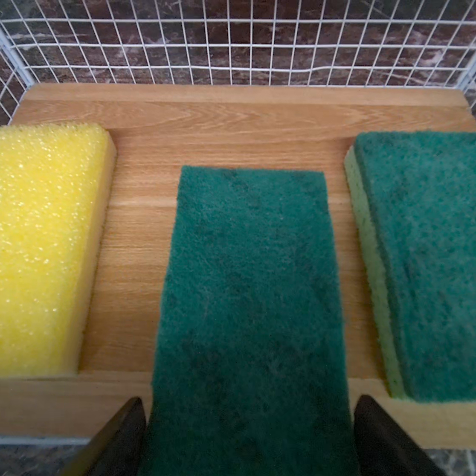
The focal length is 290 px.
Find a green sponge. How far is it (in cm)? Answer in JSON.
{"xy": [251, 420], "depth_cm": 9.3}
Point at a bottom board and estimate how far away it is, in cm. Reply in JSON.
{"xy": [174, 126], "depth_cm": 17.8}
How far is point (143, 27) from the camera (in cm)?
17.0
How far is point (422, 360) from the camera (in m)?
0.102
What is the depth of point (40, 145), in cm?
14.5
